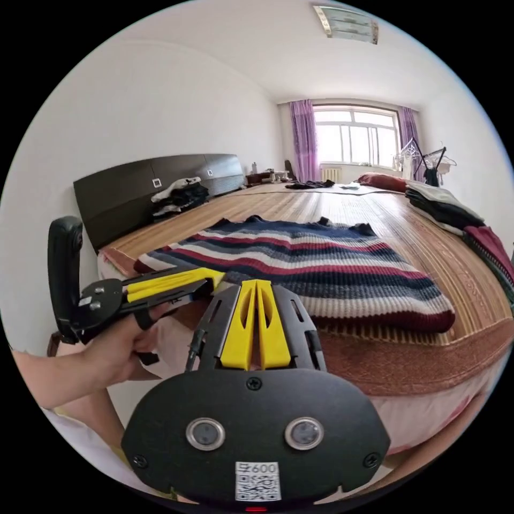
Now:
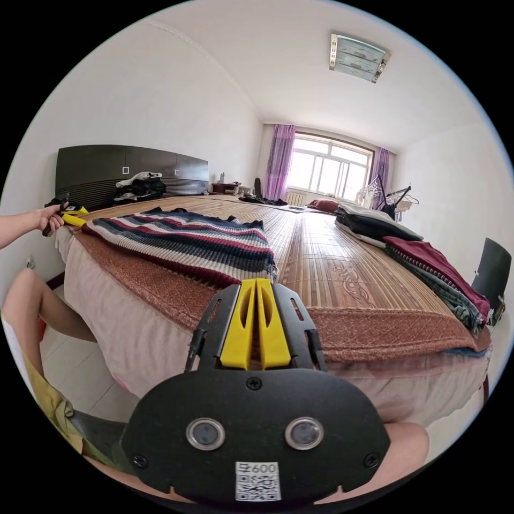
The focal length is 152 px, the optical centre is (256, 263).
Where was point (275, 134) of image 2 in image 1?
[292, 112]
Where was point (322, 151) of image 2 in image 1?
[345, 120]
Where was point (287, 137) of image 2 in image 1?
[305, 112]
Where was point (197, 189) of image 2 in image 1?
[234, 184]
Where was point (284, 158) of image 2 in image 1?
[309, 134]
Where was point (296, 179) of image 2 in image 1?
[328, 153]
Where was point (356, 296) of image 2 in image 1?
out of view
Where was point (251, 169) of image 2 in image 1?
[278, 152]
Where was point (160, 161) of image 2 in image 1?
[189, 165]
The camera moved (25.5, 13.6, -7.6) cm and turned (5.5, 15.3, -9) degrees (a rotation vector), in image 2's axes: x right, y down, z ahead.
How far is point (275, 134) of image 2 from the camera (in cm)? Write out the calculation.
Match in image 1: (292, 112)
Lens distortion: too large to triangulate
Estimated depth ≈ 424.9 cm
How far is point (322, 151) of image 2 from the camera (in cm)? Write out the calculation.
Match in image 1: (345, 120)
Lens distortion: too large to triangulate
Estimated depth ≈ 430.9 cm
